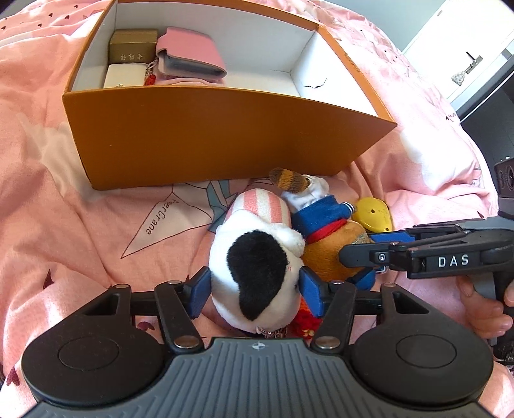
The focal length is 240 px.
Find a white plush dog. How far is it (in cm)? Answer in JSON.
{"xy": [256, 263], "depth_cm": 13.4}
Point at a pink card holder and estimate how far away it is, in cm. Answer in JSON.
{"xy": [186, 52], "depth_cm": 20.4}
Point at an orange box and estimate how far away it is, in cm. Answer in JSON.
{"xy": [295, 105], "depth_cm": 15.9}
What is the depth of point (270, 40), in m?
0.29
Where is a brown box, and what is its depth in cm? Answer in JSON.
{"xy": [129, 45], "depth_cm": 19.5}
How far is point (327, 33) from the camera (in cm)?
26.6
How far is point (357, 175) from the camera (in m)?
0.29
